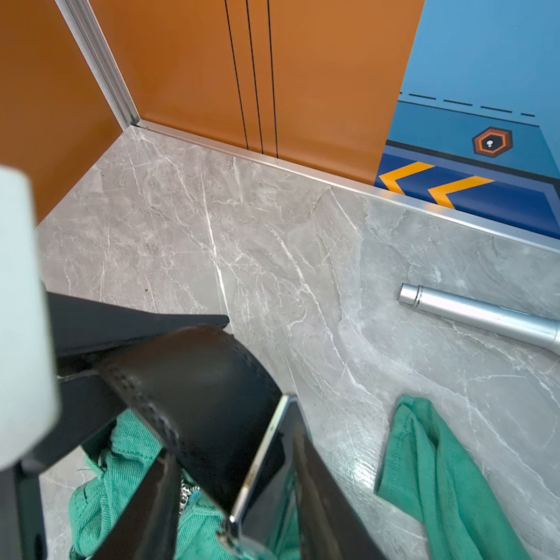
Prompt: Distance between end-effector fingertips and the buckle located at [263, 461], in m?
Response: 0.010 m

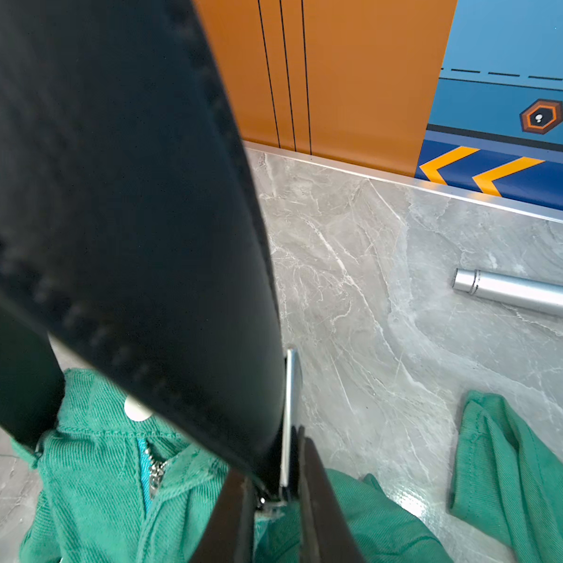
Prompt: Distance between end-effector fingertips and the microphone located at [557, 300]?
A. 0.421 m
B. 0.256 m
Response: A. 0.421 m

